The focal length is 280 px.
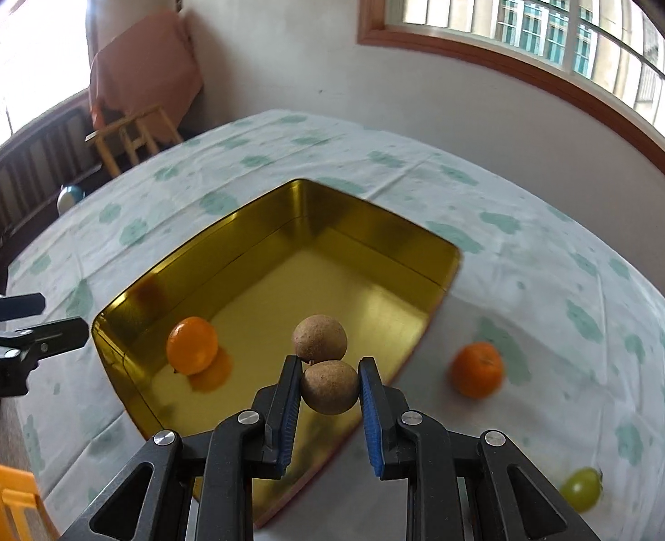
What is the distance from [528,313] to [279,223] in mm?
265

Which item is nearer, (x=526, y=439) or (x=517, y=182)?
(x=526, y=439)

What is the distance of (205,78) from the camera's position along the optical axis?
1.595m

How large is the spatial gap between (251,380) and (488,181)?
45.8 cm

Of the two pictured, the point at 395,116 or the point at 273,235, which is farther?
the point at 395,116

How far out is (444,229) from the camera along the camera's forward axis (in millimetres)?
302

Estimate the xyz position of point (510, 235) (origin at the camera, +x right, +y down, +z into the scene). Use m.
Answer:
(0.229, -0.049, 0.307)

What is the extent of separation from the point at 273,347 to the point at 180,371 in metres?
0.070

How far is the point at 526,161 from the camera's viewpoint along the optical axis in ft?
2.286

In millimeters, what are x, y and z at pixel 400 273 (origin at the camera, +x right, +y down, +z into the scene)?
(61, 2, 248)

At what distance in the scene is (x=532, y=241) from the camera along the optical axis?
11.95 inches

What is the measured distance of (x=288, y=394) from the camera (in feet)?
0.291

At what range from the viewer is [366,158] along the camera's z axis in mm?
425

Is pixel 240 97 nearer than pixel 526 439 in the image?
No

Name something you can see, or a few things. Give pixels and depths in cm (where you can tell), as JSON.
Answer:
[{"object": "gold tin tray", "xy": [373, 238], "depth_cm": 25.8}, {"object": "green fruit", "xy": [580, 487]}]

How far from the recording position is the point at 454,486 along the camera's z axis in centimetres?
4.5

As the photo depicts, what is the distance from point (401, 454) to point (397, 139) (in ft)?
1.812

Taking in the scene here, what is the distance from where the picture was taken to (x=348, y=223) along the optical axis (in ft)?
0.875
